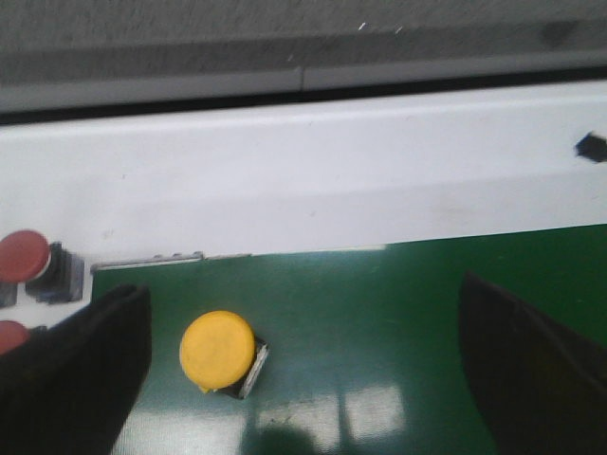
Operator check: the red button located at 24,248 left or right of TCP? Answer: left
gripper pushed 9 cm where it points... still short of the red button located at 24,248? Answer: yes
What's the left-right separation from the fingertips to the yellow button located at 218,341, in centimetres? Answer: 4.2 cm left
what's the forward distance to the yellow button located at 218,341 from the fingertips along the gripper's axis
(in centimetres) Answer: 10.5 cm
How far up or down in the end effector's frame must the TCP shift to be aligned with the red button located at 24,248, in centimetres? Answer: 6.9 cm down
